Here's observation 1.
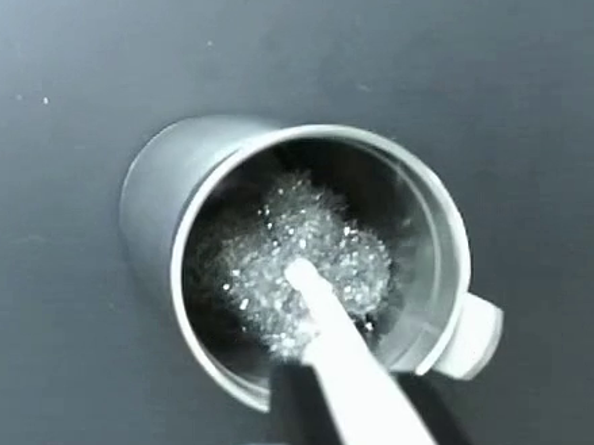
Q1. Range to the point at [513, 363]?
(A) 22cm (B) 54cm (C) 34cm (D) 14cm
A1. B

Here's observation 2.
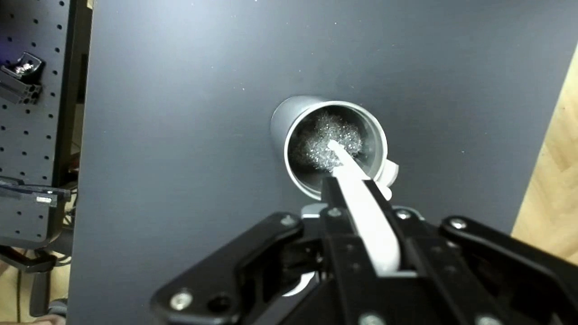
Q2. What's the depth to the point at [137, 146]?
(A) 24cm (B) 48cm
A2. B

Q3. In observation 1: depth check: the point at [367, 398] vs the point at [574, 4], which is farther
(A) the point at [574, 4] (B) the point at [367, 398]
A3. A

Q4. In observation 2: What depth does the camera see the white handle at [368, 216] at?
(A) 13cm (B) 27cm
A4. A

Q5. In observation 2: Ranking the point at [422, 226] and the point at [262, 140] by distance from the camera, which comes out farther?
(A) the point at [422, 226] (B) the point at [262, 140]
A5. B

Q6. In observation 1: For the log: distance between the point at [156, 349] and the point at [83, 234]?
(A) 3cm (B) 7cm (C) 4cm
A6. B

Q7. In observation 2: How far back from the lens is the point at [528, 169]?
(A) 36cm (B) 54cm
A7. B

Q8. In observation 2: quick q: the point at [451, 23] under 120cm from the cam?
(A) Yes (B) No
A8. A

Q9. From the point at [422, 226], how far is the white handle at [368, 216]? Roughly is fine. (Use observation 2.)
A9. 2cm.

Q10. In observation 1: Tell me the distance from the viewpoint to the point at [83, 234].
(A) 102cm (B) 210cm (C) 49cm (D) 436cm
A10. C

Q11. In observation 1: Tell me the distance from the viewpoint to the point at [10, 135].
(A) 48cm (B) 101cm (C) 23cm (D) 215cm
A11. A

